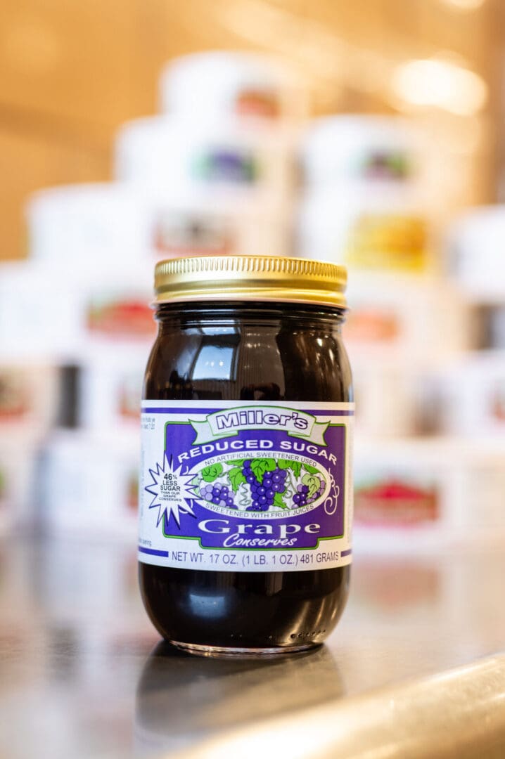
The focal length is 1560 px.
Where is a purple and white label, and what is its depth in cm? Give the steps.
Position in the image: (245, 485)
Opposite edges: (141, 484), (352, 487)
Apparent size = √((352 − 141)² + (487 − 484)²) = 211 px
True size ≈ 7.6 cm
Depth = focal length × true size / apparent size = 1560 × 7.6 / 211 = 56.2 cm
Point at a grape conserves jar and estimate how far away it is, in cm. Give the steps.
Position in the image: (247, 456)
Opposite edges: (241, 653), (250, 256)
Apparent size = √((250 − 241)² + (653 − 256)²) = 397 px
True size ≈ 14.3 cm
Depth = focal length × true size / apparent size = 1560 × 14.3 / 397 = 56.2 cm
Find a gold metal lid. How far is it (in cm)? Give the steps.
Position in the image: (250, 280)
Opposite edges: (154, 277), (345, 282)
Apparent size = √((345 − 154)² + (282 − 277)²) = 191 px
True size ≈ 6.9 cm
Depth = focal length × true size / apparent size = 1560 × 6.9 / 191 = 56.4 cm
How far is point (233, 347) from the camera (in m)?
0.56
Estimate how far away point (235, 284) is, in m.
0.56
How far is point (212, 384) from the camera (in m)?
0.56
